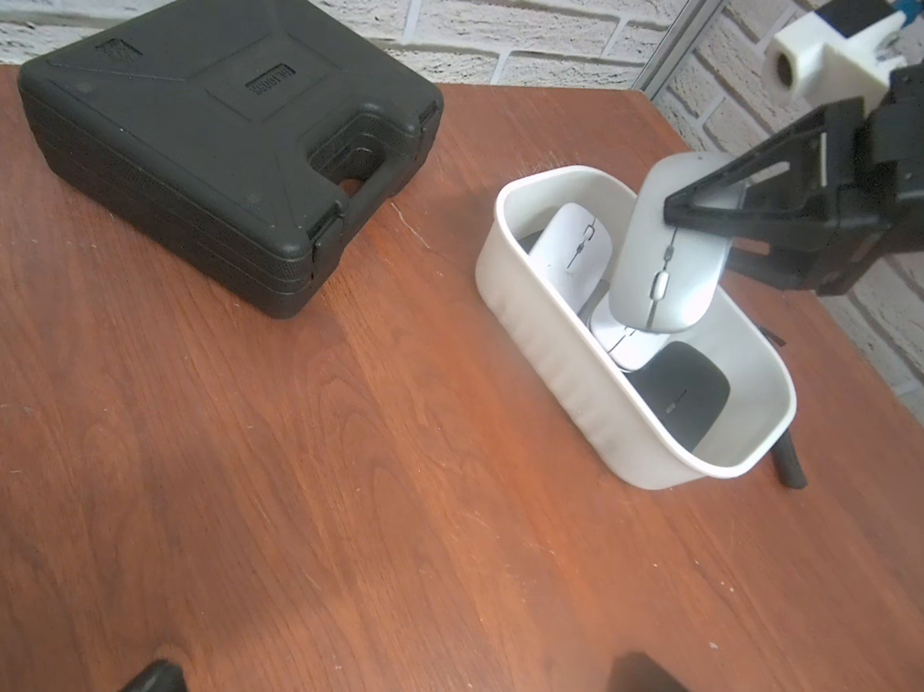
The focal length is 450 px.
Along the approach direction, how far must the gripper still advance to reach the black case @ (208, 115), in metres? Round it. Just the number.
0.26
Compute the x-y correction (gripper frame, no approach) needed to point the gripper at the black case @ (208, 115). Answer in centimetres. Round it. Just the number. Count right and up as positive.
[-12, 12]
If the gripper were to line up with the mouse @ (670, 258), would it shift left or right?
right
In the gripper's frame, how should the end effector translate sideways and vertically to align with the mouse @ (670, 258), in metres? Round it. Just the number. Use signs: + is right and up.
[0.17, 0.04]
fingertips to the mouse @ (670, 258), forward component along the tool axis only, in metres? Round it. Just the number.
0.23
